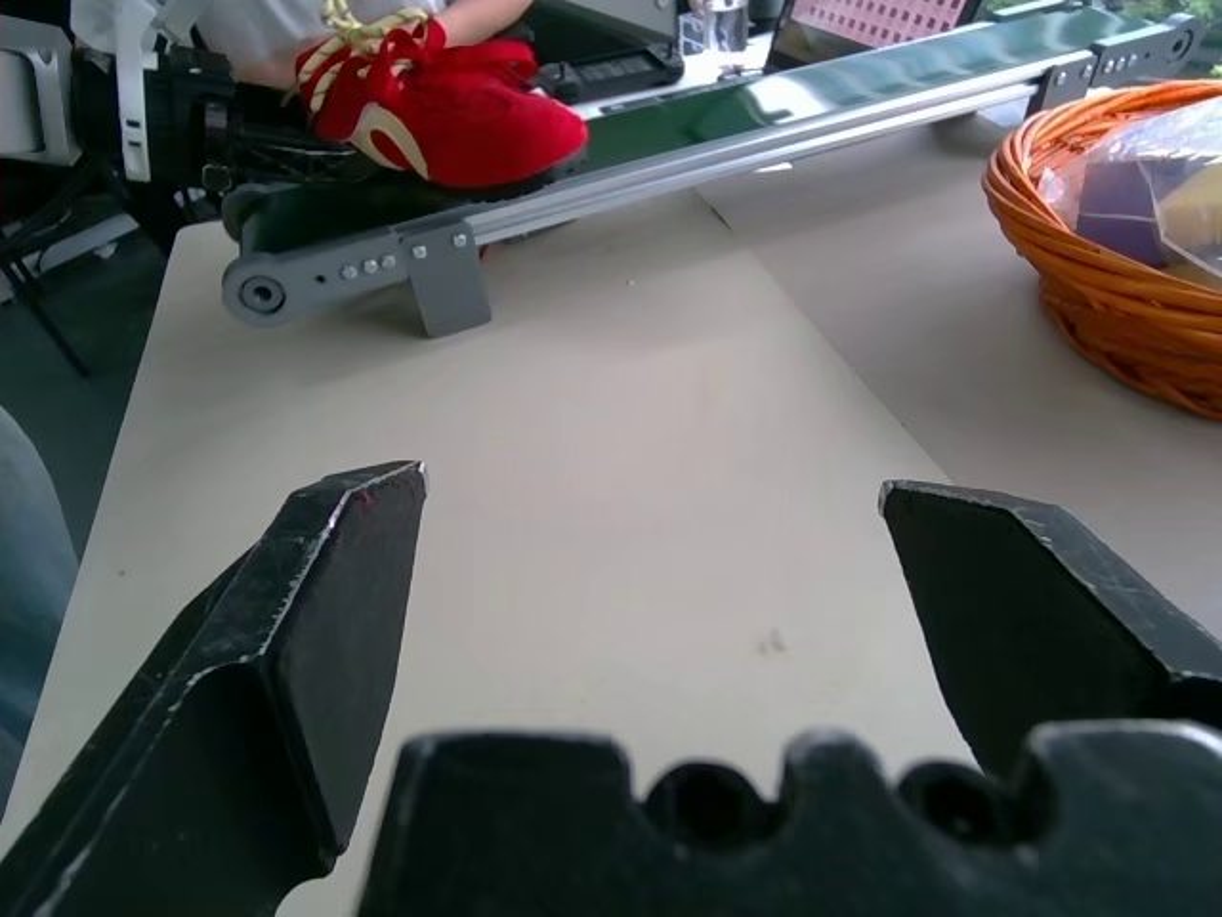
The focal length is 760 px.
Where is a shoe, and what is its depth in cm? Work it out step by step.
Pixel: (451, 115)
Edges: (297, 66), (585, 142)
Apparent size = √((585 − 297)² + (142 − 66)²) = 298 px
Real size ≈ 14.7 cm
Distance = focal length × real size / apparent size = 760 × 14.7 / 298 = 37.5 cm
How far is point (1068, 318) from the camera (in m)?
0.371
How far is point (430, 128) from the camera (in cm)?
37.2
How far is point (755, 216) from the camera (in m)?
0.520
